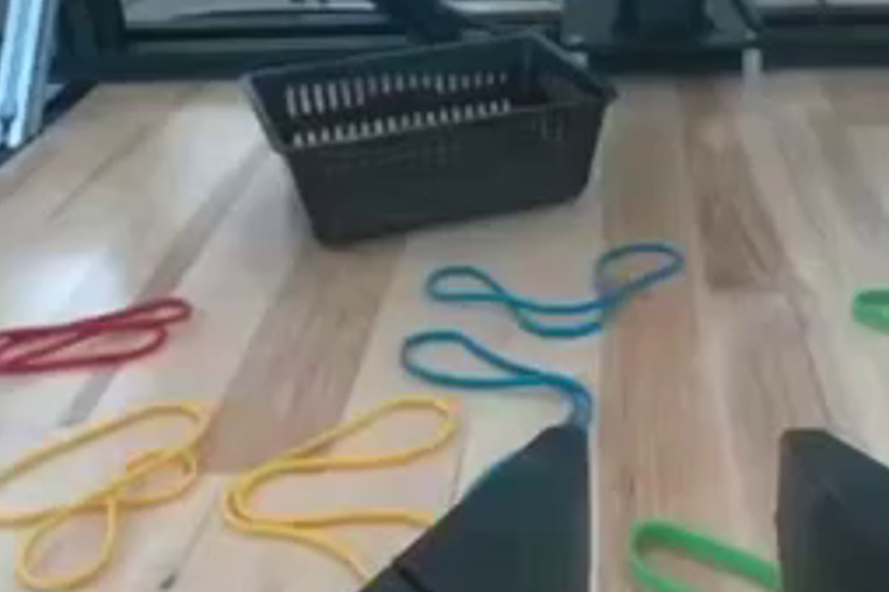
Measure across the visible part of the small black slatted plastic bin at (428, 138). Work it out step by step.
True size: about 14.5 cm
Opposite edges: (287, 161), (608, 107)
Apparent size = sqrt((608 - 287)^2 + (161 - 107)^2) = 326 px
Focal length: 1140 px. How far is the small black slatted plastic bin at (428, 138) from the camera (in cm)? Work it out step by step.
Depth = focal length * true size / apparent size = 1140 * 14.5 / 326 = 50.7 cm
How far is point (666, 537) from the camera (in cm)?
33.0
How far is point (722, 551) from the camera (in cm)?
32.2
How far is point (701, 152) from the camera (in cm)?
59.3
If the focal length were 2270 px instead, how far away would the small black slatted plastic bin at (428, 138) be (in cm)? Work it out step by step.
Depth = focal length * true size / apparent size = 2270 * 14.5 / 326 = 101.0 cm
